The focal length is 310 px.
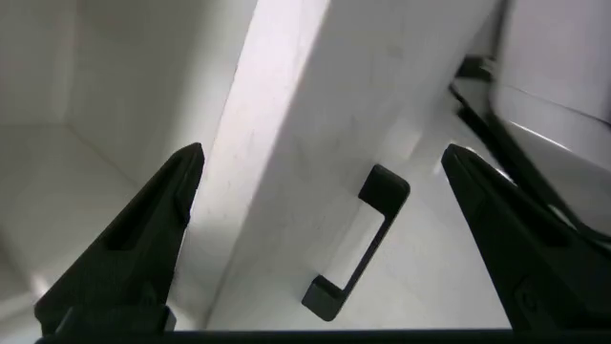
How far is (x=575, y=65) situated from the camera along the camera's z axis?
11.32 inches

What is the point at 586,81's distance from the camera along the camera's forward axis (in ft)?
0.932

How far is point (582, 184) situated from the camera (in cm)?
31.3

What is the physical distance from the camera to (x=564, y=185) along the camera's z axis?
322 mm

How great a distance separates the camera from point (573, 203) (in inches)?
12.87

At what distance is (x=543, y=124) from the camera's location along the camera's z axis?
12.35 inches
